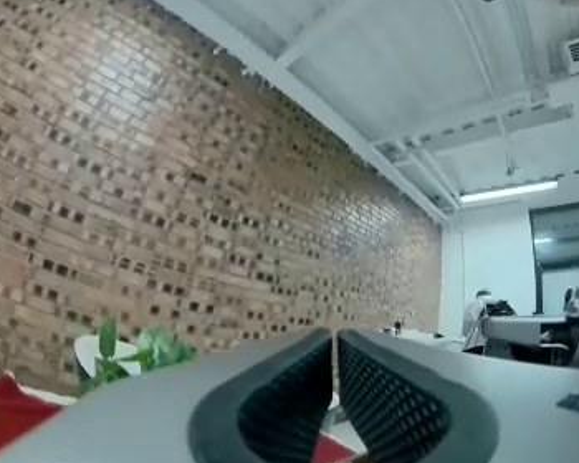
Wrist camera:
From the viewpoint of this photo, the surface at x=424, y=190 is 13.0 feet away.
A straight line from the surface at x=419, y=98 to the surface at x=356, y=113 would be 2.4 feet long.
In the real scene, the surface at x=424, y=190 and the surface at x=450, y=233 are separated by 3.1 feet, point to point.
